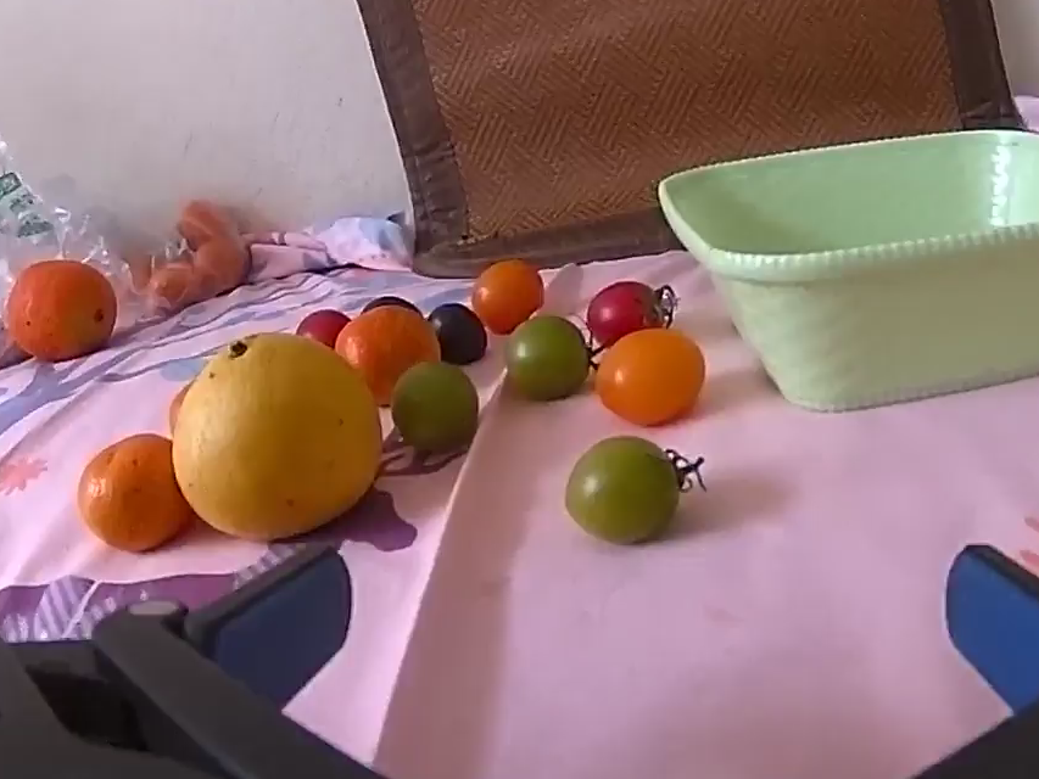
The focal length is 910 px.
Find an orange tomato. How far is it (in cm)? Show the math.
Pixel: (649, 377)
Edge pixels: (598, 395), (703, 360)
Apparent span = sqrt((703 - 598)^2 + (395 - 360)^2) = 111 px
Physical span: about 3.4 cm
Distance from the camera = focal length * physical span / apparent span = 910 * 3.4 / 111 = 27.9 cm
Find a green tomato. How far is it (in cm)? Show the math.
Pixel: (547, 362)
Edge pixels: (548, 315), (548, 399)
Apparent span = 399 - 315 = 84 px
Physical span: about 2.9 cm
Distance from the camera = focal length * physical span / apparent span = 910 * 2.9 / 84 = 31.4 cm
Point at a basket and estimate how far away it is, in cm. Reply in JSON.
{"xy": [940, 263], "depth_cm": 23.7}
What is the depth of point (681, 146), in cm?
55.4
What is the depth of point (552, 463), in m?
0.269
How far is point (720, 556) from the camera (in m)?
0.214
